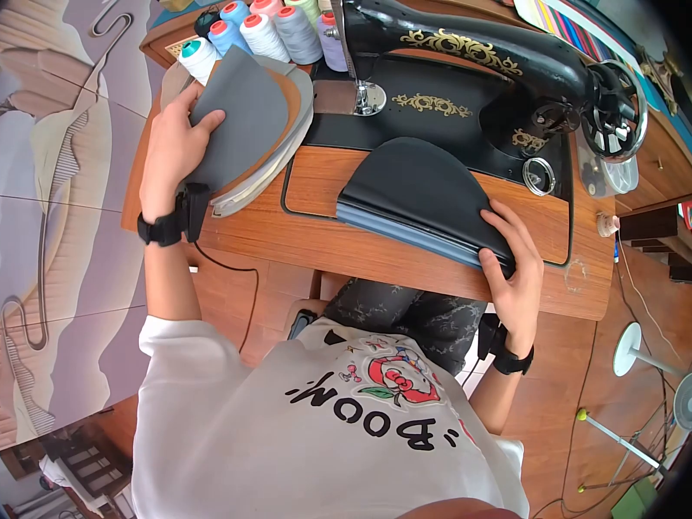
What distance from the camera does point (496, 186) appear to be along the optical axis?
30.7cm

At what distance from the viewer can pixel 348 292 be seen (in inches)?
21.30

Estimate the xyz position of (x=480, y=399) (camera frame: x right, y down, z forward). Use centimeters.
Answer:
(20.6, 20.6, 32.0)

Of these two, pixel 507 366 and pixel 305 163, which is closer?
pixel 507 366

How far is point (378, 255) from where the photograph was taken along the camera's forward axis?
0.33 metres

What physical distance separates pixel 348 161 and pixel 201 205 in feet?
0.64

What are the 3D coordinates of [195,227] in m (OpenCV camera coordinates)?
(-0.177, -0.039, 0.278)

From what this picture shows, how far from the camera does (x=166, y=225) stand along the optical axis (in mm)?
218

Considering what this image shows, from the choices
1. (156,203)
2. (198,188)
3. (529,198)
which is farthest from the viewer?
(529,198)

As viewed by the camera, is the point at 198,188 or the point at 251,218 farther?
the point at 251,218

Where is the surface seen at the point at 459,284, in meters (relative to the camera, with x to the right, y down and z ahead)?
(0.145, 0.031, 0.315)

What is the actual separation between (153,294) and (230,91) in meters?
0.26

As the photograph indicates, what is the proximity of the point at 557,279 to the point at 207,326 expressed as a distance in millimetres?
484

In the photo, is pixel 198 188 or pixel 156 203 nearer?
pixel 156 203

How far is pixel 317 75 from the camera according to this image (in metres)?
0.35

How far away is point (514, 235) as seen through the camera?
258mm

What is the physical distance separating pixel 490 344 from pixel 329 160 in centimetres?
33.6

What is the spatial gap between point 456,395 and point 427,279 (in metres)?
0.22

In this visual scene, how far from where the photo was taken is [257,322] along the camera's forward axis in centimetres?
112.5

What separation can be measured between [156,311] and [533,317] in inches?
17.61

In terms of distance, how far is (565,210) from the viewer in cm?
29.1

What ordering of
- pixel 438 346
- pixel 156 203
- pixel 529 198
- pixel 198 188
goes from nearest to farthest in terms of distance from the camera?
pixel 156 203 → pixel 198 188 → pixel 529 198 → pixel 438 346

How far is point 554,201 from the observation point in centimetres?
29.4
